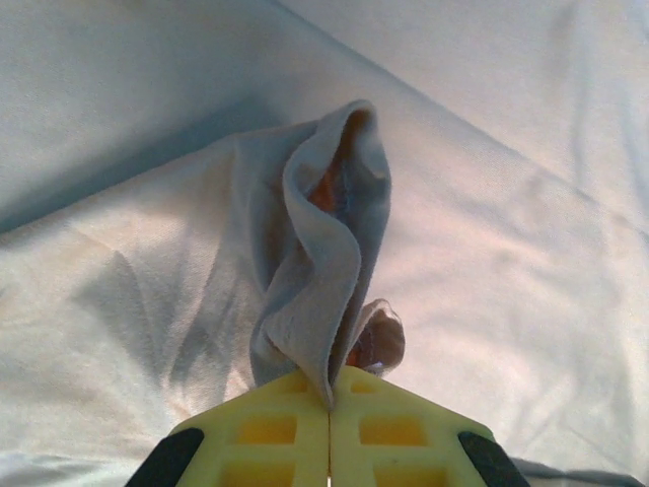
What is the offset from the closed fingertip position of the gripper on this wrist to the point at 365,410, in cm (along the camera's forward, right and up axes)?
(-2.3, 0.6, 0.5)

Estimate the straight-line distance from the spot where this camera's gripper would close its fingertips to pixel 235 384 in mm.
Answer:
76

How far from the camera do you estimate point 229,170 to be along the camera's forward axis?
0.121 meters

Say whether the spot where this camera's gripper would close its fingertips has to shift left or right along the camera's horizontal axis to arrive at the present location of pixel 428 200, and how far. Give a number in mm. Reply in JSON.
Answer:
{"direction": "right", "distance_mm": 36}

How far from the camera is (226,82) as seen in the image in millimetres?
113

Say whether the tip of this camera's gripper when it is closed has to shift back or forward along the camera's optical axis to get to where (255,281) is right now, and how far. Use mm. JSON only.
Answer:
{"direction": "forward", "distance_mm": 46}

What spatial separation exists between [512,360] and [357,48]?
0.506 feet

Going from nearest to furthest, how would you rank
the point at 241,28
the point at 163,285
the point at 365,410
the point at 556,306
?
the point at 365,410 < the point at 241,28 < the point at 163,285 < the point at 556,306

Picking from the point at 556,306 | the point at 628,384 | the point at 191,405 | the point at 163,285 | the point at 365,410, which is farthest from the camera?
the point at 628,384

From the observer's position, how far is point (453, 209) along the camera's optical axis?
14.6 centimetres

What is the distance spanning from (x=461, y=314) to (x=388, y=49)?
108 millimetres

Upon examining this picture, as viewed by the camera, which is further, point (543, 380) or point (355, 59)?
point (543, 380)

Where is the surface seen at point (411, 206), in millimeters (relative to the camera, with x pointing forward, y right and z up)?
(142, 31, 13)

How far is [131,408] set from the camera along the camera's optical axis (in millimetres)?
151

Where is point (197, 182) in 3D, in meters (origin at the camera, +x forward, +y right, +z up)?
(0.122, -0.039, 0.019)

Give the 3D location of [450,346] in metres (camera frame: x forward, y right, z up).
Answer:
(0.173, 0.055, -0.045)

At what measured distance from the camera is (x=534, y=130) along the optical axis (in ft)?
0.459

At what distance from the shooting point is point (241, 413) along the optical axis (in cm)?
6.9

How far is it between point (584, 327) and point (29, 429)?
0.239m

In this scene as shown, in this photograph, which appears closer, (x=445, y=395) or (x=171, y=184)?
(x=171, y=184)

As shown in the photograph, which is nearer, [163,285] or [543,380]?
[163,285]

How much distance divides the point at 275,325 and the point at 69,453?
4.84 inches

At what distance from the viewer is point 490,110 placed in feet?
0.437

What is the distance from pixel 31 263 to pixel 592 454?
0.299 metres

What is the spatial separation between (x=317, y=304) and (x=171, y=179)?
67 mm

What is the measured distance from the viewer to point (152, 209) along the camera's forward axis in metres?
0.123

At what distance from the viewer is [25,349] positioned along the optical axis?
5.24 inches
